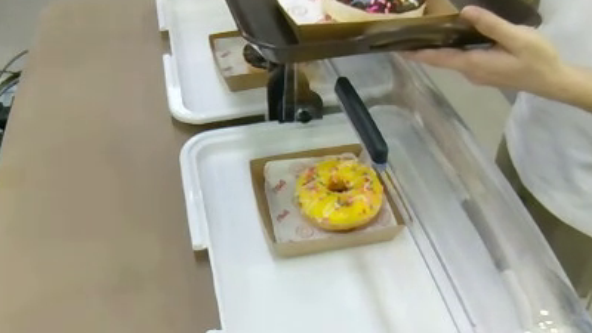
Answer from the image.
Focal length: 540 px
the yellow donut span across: 0.09 m.
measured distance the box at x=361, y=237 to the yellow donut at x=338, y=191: 0.06 m.
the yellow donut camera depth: 0.56 m.
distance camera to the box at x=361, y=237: 0.53 m.
